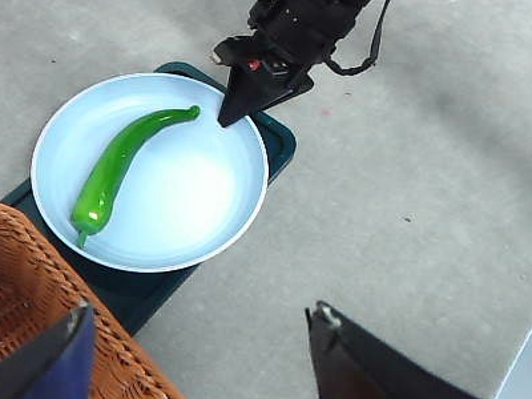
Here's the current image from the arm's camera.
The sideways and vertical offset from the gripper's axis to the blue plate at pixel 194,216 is 0.4 inches to the left and 4.8 inches down.
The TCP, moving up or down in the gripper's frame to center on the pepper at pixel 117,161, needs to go 3.1 inches down.
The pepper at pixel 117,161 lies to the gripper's left.
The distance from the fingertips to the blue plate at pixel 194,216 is 15.5 inches.
